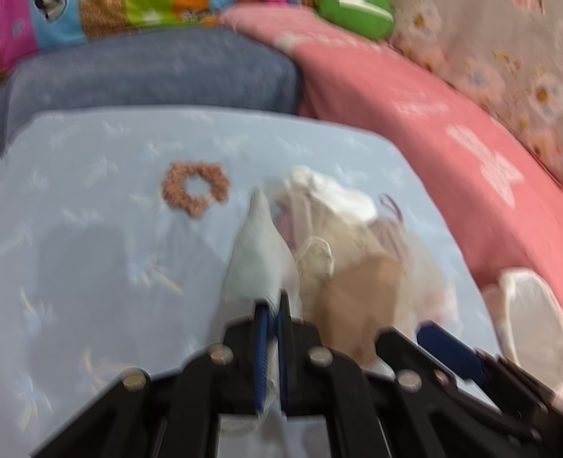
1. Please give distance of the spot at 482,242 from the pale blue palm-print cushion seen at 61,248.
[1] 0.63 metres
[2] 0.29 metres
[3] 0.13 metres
1
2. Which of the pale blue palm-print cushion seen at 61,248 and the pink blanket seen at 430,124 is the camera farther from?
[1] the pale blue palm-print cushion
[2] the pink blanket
2
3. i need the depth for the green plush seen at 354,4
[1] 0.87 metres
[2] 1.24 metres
1
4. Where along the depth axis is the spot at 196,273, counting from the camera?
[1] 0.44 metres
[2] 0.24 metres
2
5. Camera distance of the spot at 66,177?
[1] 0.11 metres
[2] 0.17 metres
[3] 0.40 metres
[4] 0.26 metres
4
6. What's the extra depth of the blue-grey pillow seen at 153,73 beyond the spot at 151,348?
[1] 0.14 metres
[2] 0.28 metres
2
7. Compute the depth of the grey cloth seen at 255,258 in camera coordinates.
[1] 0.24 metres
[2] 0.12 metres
2
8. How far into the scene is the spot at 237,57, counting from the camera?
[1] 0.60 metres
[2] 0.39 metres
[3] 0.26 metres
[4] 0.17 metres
1
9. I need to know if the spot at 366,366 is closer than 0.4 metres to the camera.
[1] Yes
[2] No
1
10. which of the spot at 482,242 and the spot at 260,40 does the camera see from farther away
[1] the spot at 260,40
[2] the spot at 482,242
1
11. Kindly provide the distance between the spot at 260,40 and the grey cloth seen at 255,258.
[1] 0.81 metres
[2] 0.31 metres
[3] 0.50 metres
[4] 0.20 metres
1
